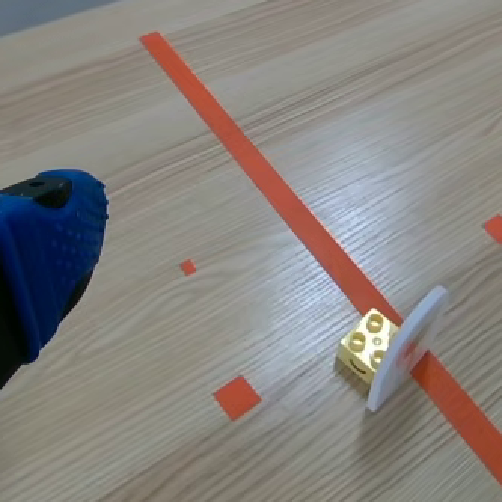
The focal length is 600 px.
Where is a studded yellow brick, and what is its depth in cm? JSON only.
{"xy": [361, 348], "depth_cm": 33.8}
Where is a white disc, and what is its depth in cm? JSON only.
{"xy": [415, 336], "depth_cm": 30.9}
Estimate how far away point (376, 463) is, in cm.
31.5
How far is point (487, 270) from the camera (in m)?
0.399
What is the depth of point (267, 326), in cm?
36.3
